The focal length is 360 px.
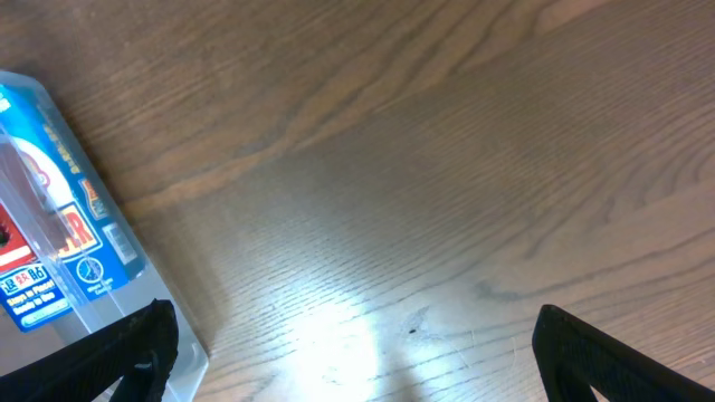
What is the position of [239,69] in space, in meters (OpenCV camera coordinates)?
(-0.093, -0.105, 0.293)

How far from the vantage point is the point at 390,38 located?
292mm

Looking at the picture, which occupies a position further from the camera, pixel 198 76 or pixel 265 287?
pixel 265 287

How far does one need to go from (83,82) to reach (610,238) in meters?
0.478

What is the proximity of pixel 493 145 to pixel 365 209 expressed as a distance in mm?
123

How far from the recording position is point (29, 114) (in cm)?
26.7

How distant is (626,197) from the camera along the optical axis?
326 mm

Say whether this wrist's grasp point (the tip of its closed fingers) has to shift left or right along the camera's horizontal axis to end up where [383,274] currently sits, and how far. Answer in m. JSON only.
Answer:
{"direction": "right", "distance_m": 0.027}

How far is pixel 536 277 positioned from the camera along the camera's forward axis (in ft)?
1.111

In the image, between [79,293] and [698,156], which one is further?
[698,156]

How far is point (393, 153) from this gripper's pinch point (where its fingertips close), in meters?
0.231

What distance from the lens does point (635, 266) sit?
1.116 feet

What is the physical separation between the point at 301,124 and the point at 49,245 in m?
0.211

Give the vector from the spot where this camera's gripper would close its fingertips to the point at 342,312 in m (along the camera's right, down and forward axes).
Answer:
(-0.011, 0.070, 0.244)

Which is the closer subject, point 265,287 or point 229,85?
point 229,85

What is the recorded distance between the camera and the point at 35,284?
10.93 inches

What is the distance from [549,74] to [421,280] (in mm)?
209

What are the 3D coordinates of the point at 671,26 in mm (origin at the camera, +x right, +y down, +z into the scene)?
(263, -143, 297)

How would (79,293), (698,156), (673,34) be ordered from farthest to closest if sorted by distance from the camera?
(698,156) > (673,34) > (79,293)

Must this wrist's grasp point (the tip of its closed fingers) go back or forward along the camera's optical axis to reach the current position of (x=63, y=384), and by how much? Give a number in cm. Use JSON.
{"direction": "back", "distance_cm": 3.5}

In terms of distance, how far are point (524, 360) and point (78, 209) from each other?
0.418m

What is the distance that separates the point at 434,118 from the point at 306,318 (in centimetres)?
21.4

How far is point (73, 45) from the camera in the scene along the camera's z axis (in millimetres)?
285

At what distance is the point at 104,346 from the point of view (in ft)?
0.227

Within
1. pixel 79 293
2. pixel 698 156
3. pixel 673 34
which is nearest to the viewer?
pixel 79 293

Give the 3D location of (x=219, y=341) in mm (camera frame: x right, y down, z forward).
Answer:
(-127, 134, 340)

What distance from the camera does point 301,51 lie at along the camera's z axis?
292 millimetres
